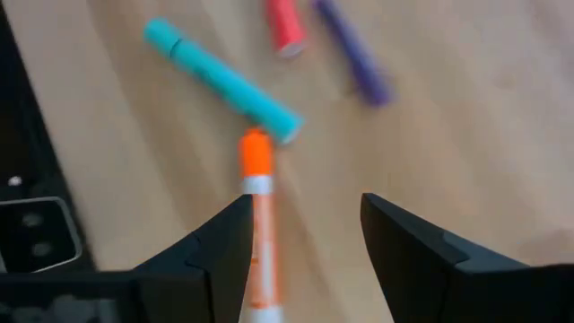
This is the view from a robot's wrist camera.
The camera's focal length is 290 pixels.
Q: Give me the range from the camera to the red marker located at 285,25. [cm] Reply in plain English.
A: In camera coordinates, the red marker located at 285,25 has a depth of 17.7 cm.
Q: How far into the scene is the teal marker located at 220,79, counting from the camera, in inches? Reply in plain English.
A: The teal marker located at 220,79 lies at roughly 7.3 in from the camera.
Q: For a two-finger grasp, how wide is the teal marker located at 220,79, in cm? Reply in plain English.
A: The physical width of the teal marker located at 220,79 comes out to 1.8 cm.
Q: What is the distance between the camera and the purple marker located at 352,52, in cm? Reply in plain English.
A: The depth of the purple marker located at 352,52 is 18.1 cm.
